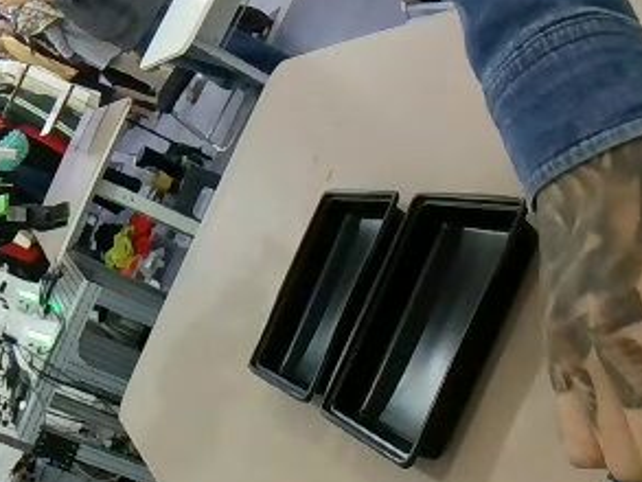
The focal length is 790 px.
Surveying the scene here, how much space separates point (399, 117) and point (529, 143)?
18.66 inches

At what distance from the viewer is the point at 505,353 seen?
504mm

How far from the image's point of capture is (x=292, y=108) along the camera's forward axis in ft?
3.49

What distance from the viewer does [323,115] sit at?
955 millimetres

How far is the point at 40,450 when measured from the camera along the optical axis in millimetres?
2665

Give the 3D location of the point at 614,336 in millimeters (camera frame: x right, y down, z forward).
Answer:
(107, 31, 274)

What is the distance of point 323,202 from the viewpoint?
2.529 ft

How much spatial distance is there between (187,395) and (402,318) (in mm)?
414

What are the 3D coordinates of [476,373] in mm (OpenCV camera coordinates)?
(103, 85, 510)

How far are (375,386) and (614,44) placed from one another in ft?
1.19

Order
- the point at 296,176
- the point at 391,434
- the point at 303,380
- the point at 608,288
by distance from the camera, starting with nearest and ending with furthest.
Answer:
the point at 608,288, the point at 391,434, the point at 303,380, the point at 296,176

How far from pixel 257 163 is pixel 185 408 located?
35.6 centimetres

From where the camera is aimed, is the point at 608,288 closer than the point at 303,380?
Yes

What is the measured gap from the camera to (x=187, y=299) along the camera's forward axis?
108.7cm

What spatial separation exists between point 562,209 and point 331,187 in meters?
0.55

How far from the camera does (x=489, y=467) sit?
468 mm

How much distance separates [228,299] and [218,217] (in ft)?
0.67

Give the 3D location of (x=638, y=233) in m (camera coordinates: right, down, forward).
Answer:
(0.116, -0.006, 0.276)

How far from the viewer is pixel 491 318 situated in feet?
1.67

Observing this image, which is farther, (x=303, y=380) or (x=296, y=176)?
(x=296, y=176)

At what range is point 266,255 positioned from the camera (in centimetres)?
91.7

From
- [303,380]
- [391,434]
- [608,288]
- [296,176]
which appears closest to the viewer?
[608,288]

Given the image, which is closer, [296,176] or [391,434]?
[391,434]
